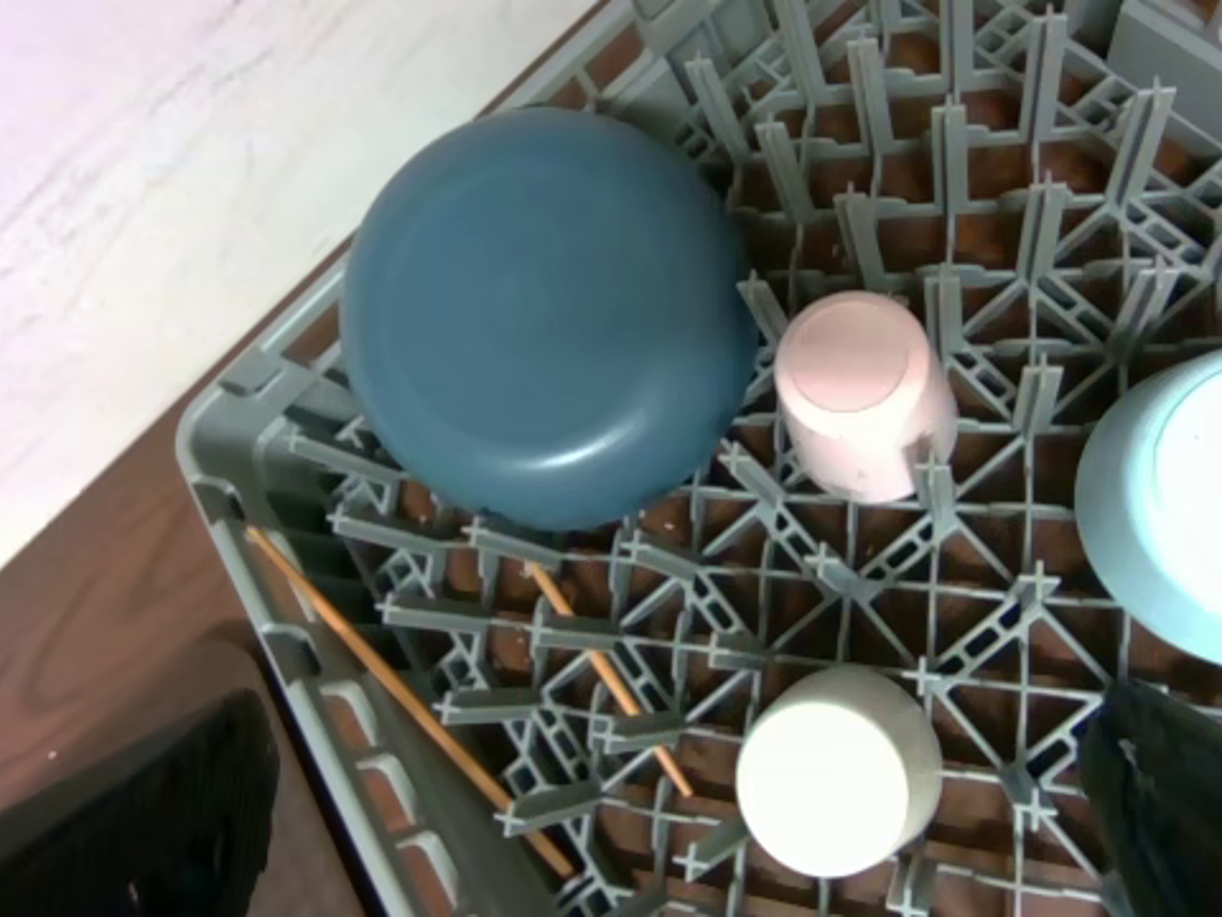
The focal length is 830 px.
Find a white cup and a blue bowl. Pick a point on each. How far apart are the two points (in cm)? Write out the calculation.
White cup: pixel (841, 747), depth ≈ 27.3 cm
Blue bowl: pixel (548, 327), depth ≈ 35.1 cm
Gap across the image ≈ 18.6 cm
Depth gap = 35.1 - 27.3 = 7.8 cm
Straight-line distance = √(gap across the image² + depth gap²) = √(18.6² + 7.8²) = 20.2 cm
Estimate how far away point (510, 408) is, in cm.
35.3
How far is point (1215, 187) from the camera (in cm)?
36.8
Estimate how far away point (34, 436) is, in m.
0.528
